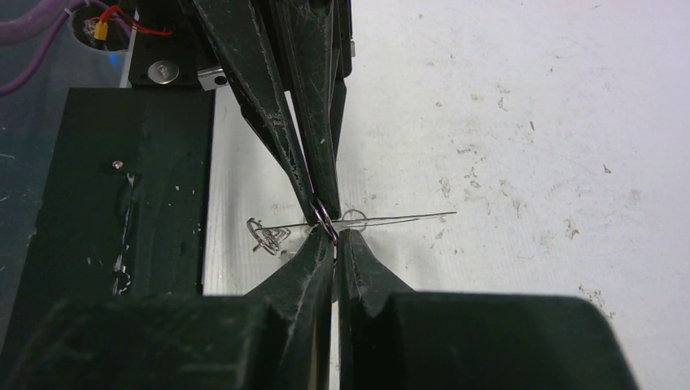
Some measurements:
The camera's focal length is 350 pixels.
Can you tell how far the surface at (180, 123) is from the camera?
34.4 cm
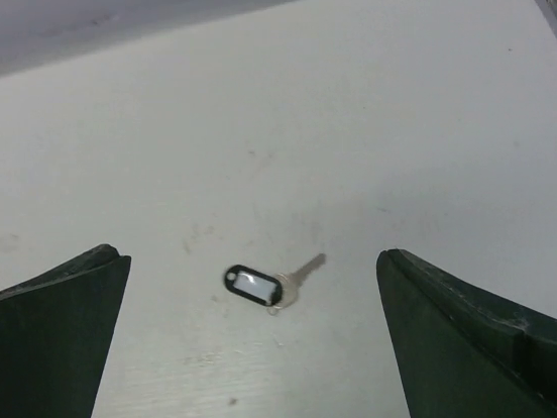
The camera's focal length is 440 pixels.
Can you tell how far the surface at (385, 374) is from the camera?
29.9 cm
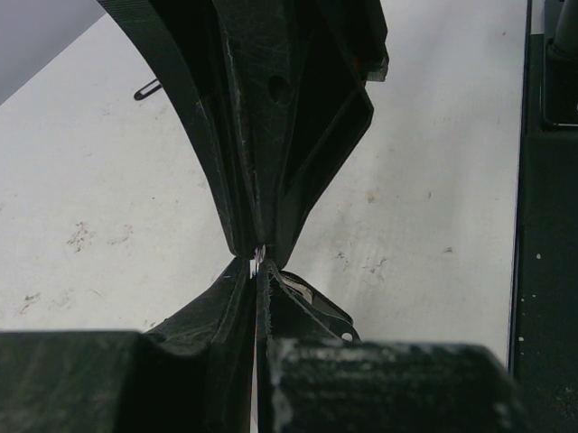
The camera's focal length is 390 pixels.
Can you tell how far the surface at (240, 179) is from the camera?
14.0 cm
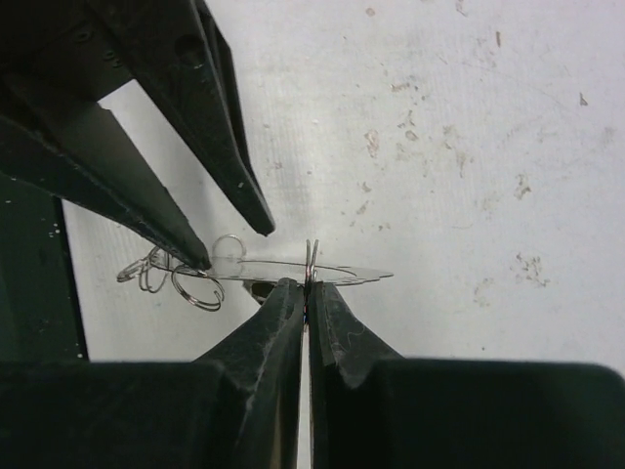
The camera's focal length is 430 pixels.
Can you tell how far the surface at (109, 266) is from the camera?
29.6 cm
